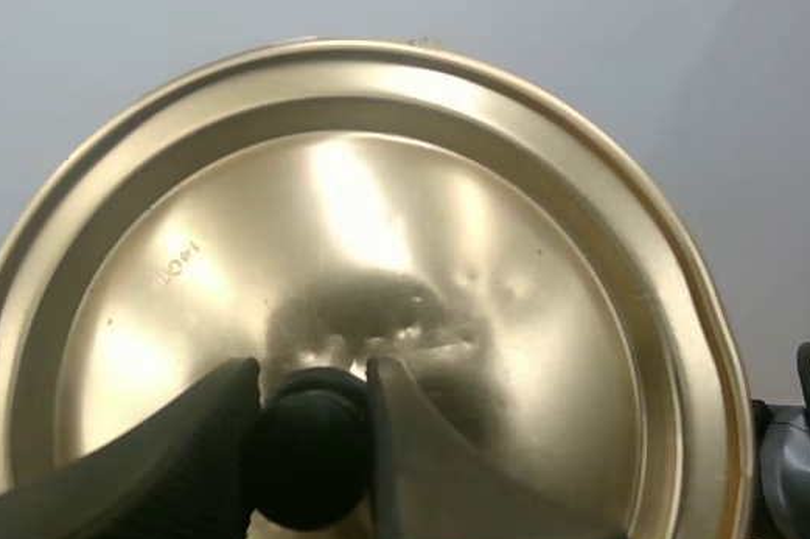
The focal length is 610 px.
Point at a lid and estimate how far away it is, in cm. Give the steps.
Position in the image: (313, 202)
Edges: (3, 249), (734, 351)
Apparent size = sqrt((734 - 3)**2 + (351 - 249)**2) = 738 px
Physical size ~ 16.4 cm
Depth = focal length * physical size / apparent size = 610 * 16.4 / 738 = 13.6 cm
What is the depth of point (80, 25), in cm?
36.0
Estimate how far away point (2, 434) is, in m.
0.138
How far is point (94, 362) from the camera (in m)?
0.148
